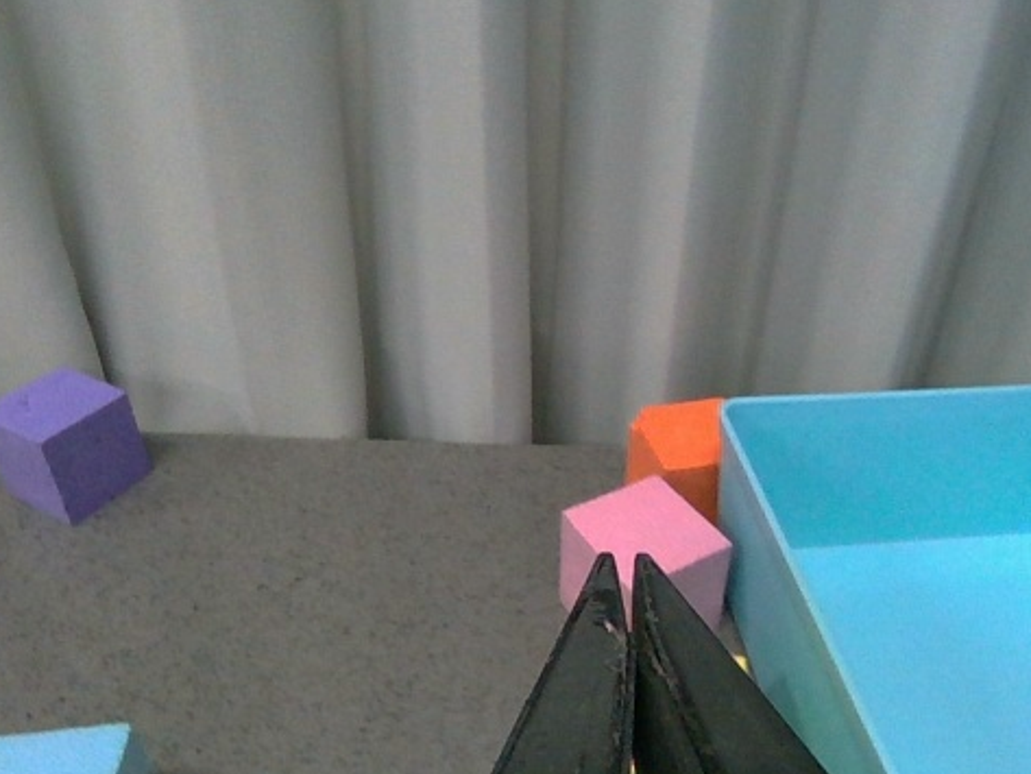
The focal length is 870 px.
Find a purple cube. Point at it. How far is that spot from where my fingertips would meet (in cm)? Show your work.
Where the fingertips would meet: pixel (598, 576), depth ≈ 10.0 cm
Purple cube: pixel (62, 437), depth ≈ 48.6 cm
Forward = object depth - fingertip depth = 48.6 - 10.0 = 38.6 cm
Right of the fingertips ≈ -27.2 cm
Down from the fingertips ≈ 0.9 cm
Distance = √(forward² + right² + down²) = √(38.6² + (-27.2)² + 0.9²) = 47.2 cm
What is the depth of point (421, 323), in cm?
55.6
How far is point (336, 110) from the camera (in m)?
0.486
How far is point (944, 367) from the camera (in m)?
0.609
